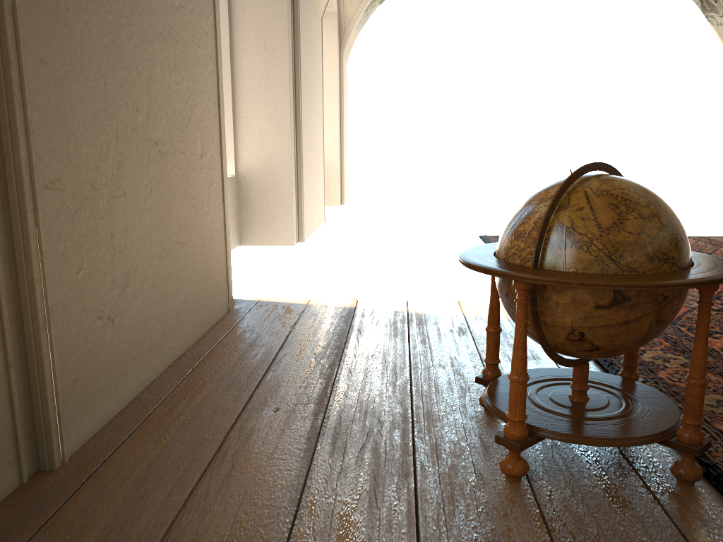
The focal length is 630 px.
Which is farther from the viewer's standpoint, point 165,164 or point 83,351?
point 165,164

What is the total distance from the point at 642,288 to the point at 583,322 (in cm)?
34

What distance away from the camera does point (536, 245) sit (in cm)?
275

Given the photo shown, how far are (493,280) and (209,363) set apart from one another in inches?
85.7

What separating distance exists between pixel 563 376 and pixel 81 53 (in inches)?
123

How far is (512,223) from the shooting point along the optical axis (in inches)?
119

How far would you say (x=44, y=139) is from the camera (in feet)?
9.50

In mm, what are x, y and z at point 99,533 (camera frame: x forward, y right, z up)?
(2505, -1047, -999)

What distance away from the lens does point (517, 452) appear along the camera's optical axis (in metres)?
2.86

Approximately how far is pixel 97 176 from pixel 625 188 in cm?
269

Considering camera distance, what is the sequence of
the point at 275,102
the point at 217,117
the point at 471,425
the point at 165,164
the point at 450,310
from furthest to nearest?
the point at 275,102, the point at 450,310, the point at 217,117, the point at 165,164, the point at 471,425

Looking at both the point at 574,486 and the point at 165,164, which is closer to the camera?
the point at 574,486

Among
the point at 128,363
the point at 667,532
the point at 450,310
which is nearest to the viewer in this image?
the point at 667,532

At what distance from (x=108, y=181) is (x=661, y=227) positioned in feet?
9.40

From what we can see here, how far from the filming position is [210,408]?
3.73m

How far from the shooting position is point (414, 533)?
2.50 m

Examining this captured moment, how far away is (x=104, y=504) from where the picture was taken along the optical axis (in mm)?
2707

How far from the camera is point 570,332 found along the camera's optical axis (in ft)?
9.26

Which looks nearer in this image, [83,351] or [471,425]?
[83,351]

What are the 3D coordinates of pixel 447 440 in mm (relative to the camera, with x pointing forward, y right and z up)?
(3312, 454, -832)

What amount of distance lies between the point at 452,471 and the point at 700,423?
113cm

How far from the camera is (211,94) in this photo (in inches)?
214

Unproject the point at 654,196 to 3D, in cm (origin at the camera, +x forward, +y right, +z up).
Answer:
(284, 133, 39)
